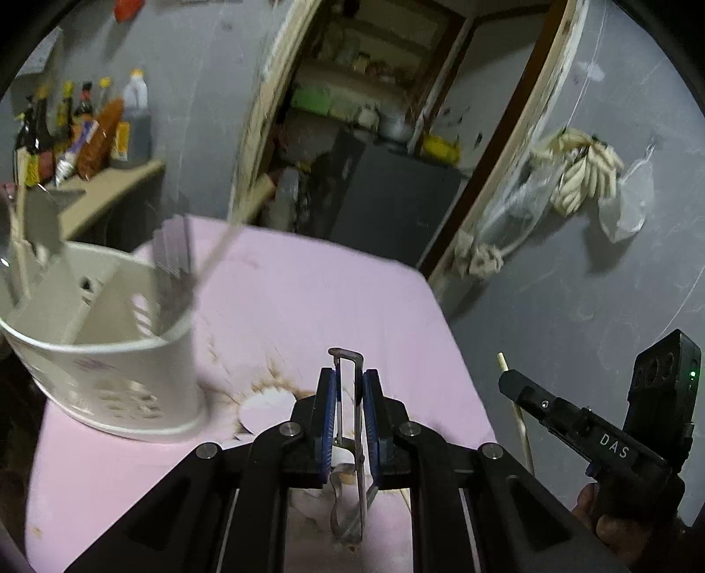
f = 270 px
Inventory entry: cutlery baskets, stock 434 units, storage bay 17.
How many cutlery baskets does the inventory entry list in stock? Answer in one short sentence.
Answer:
The entry lists 434 units in stock.
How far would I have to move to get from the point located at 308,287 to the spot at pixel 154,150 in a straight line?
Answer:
Approximately 60.9 cm.
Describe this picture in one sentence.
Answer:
A black gripper holds a metal utensil over a pink table with a white basket of cutlery on it, with bottles on a shelf to the left, a doorway behind and plastic bags hanging on a grey wall to the right.
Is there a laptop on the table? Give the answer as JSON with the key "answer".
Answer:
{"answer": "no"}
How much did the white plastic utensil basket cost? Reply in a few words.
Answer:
Can't tell from the photo.
